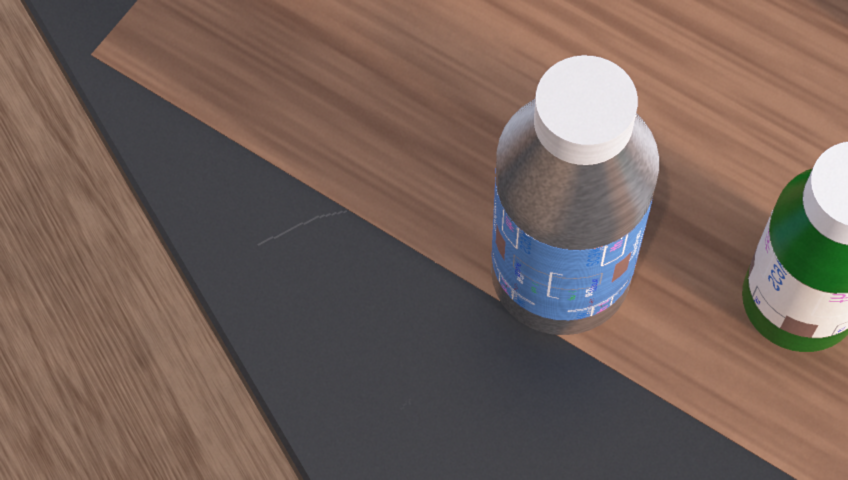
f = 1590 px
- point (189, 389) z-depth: 140 centimetres
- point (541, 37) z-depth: 62 centimetres
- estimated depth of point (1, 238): 146 centimetres
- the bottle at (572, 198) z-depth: 48 centimetres
